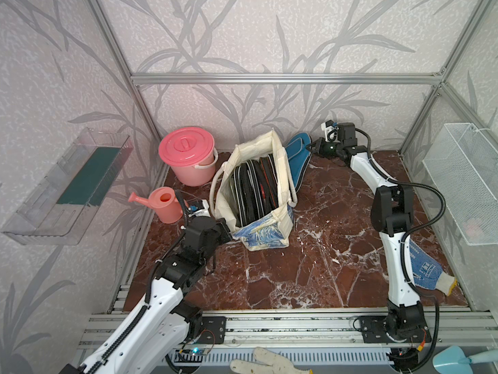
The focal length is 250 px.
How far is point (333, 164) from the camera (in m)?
1.184
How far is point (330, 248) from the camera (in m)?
0.919
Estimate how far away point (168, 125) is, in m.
1.150
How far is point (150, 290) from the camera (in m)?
0.510
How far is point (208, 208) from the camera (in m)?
0.728
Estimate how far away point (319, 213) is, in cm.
101.7
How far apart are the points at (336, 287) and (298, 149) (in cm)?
53.1
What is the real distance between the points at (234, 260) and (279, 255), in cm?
16.4
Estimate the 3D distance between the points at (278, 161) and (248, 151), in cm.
13.5
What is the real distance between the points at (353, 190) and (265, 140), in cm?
45.5
